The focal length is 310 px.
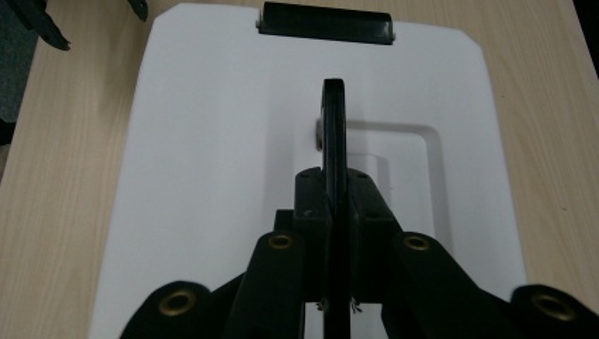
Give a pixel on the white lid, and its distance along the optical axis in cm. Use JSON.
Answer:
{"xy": [214, 141], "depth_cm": 11.3}

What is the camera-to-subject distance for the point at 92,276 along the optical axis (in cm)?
24.4

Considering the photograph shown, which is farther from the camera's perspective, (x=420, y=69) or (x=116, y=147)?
(x=116, y=147)

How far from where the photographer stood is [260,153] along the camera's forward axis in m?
0.115

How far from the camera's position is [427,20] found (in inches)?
13.81

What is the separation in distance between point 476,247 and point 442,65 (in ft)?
0.292

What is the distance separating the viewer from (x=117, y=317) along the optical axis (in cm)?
8.9

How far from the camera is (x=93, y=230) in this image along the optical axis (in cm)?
25.3

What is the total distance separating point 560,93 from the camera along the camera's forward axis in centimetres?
34.4

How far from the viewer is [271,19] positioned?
0.133 meters

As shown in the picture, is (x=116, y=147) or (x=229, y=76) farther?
(x=116, y=147)

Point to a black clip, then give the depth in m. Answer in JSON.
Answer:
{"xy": [325, 23], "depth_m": 0.139}

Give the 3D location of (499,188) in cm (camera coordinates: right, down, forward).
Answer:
(8.6, 0.8, 13.0)

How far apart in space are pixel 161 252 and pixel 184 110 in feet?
0.170

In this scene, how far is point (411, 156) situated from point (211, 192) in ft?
0.285

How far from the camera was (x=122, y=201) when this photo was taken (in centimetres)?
10.0

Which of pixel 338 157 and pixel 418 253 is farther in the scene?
pixel 338 157

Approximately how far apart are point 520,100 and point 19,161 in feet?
1.629

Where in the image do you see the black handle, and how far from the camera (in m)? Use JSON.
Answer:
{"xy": [335, 134], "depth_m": 0.091}

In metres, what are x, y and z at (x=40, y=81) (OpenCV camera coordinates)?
(-0.243, -0.083, 0.287)
